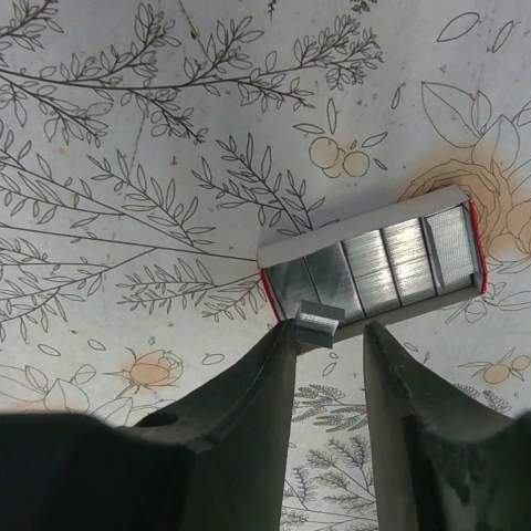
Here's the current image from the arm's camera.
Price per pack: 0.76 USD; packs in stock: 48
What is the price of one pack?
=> One pack costs 0.76 USD.
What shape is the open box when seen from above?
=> Rectangular
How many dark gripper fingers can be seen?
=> There are two dark gripper fingers.
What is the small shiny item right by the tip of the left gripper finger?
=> A small strip of staples
